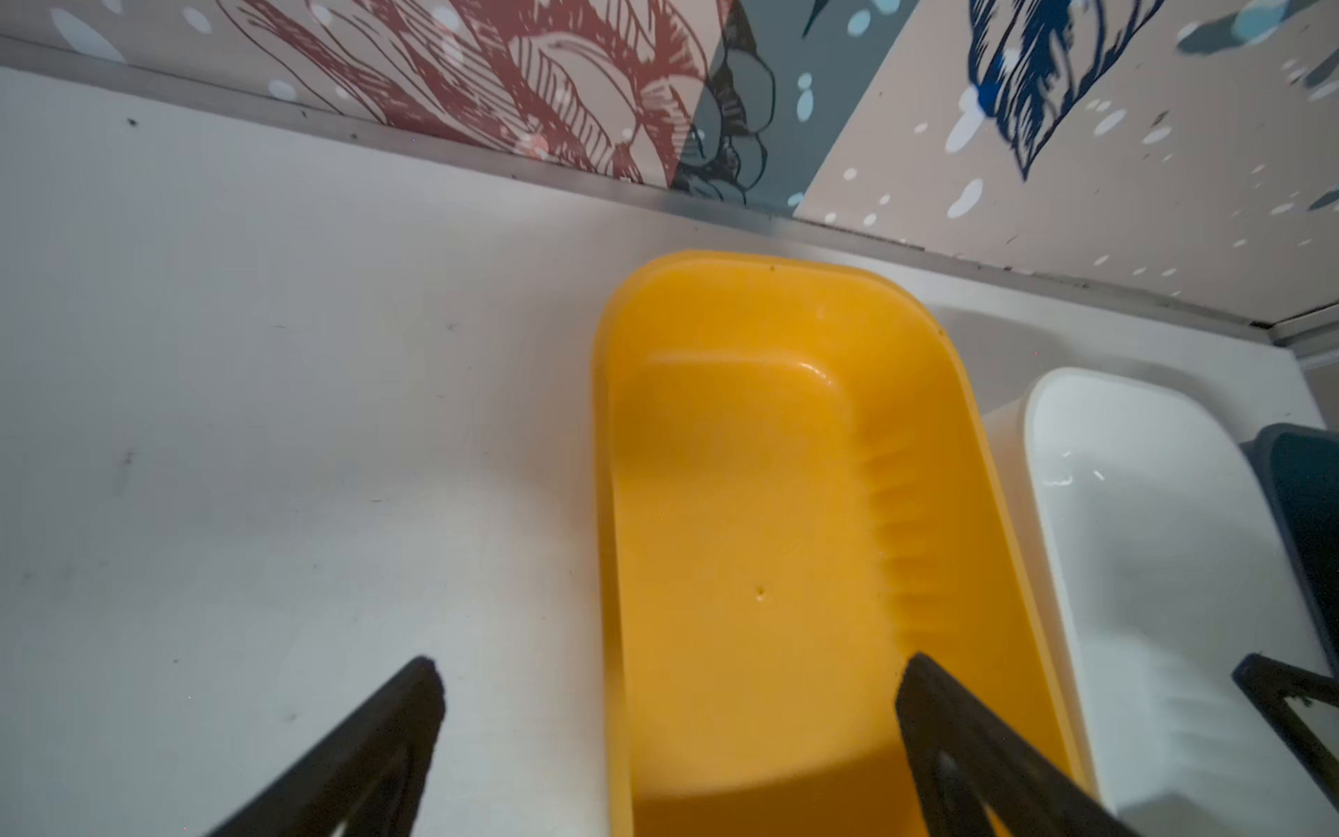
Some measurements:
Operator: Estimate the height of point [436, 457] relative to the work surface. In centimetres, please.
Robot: 0.0
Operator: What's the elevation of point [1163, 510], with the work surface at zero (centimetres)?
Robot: 2.3
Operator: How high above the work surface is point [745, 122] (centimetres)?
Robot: 2.9
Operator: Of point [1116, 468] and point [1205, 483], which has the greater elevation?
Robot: point [1205, 483]
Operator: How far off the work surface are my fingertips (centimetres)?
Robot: 10.3
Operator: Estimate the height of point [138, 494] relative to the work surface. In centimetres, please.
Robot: 0.0
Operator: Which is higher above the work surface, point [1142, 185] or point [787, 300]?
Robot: point [1142, 185]
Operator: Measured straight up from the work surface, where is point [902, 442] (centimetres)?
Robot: 3.1
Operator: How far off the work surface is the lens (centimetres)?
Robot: 20.4
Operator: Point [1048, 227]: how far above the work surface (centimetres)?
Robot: 1.8
